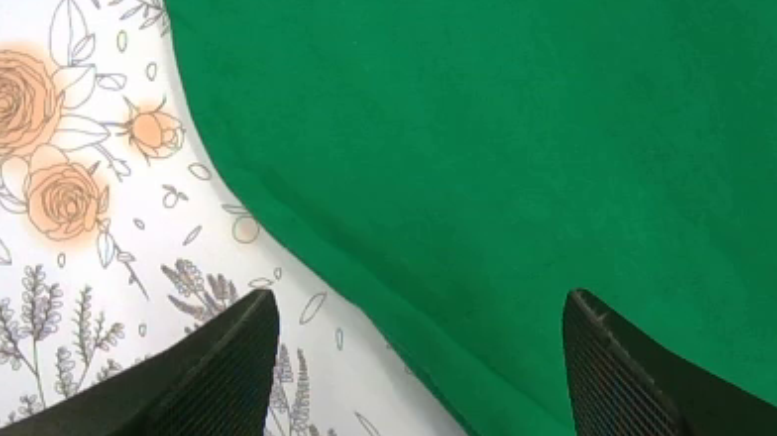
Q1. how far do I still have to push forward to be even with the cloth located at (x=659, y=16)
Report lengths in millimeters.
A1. Still 134 mm.

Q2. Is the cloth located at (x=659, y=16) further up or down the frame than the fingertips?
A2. In the frame, the cloth located at (x=659, y=16) appears further up.

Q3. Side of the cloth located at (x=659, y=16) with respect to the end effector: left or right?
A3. I'm going with right.

